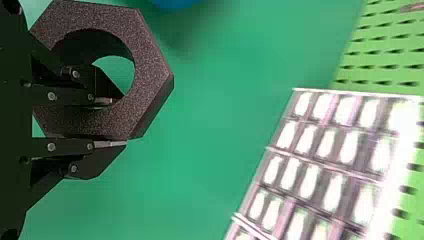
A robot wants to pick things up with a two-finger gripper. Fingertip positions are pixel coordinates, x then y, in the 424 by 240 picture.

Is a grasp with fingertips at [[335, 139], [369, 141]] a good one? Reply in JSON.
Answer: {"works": true}

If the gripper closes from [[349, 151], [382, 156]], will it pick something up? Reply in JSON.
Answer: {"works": false, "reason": "finger_hits_object"}

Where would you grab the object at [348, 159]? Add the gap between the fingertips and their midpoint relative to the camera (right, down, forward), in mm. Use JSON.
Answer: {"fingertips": [[337, 143], [364, 149]], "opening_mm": 43, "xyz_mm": [235, 42, 368]}

